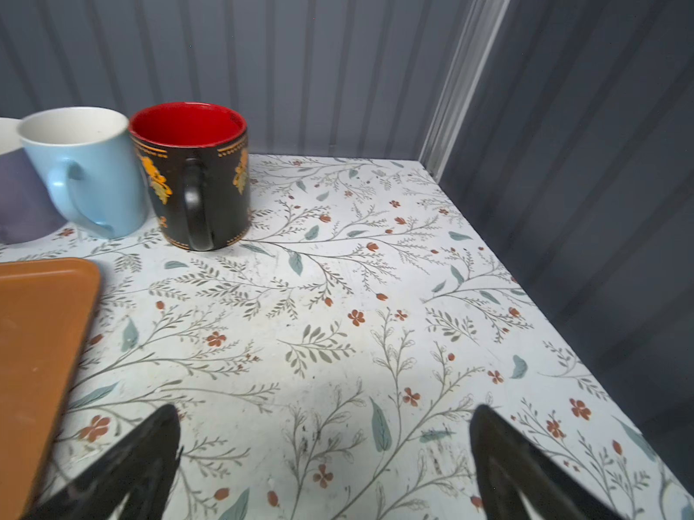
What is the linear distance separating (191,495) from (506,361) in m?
0.269

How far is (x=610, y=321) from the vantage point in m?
0.311

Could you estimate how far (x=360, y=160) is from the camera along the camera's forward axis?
0.526 metres

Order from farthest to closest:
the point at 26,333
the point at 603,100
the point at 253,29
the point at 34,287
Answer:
the point at 253,29 > the point at 603,100 > the point at 34,287 > the point at 26,333

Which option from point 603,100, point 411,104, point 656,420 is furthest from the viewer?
point 411,104

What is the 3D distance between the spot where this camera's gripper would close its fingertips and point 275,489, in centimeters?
12.8

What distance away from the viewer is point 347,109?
0.501 metres

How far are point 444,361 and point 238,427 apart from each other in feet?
0.584

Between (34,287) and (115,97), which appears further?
(115,97)

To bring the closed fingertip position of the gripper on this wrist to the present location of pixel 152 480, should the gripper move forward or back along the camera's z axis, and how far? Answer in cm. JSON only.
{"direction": "back", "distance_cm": 2.3}

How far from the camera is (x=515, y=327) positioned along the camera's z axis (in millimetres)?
314

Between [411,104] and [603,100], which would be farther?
[411,104]

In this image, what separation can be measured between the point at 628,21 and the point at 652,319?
0.848 ft

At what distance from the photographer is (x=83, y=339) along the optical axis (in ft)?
0.690

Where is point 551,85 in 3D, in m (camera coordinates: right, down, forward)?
(0.242, -0.196, 0.363)

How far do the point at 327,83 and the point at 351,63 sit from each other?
1.81 inches

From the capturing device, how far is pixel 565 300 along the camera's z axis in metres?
0.355

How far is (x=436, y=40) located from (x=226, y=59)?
0.325m

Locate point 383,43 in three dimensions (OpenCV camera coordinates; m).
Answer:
(0.055, -0.314, 0.448)

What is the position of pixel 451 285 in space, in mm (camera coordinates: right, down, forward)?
(116, 27, 340)

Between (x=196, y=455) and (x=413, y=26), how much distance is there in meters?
0.555

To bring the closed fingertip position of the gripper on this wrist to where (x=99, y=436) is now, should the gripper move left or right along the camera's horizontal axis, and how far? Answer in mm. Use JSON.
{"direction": "left", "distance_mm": 153}

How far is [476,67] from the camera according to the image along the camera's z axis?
477 millimetres

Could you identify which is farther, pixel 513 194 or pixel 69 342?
pixel 513 194

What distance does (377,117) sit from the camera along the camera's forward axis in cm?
52.3

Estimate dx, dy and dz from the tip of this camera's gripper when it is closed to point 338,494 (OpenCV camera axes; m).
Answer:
(0.002, 0.091, 0.093)

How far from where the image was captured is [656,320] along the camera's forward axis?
0.276m
